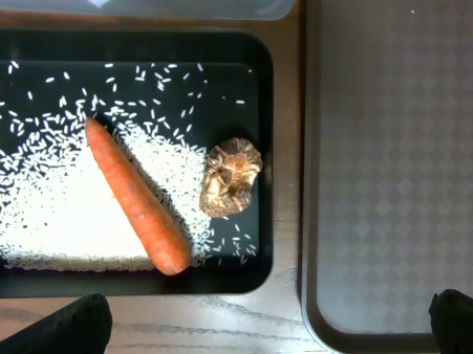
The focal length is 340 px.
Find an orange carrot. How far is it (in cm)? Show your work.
Position in the image: (160, 237)
Edges: (87, 120), (181, 270)
Size in the image = √((181 - 87)² + (270 - 120)²) = 177 px
True size ≈ 13.6 cm
Distance = focal length · true size / size in the image = 340 · 13.6 / 177 = 26.1 cm
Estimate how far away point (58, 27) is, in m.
0.264
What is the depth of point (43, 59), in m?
0.264
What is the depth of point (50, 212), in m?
0.275
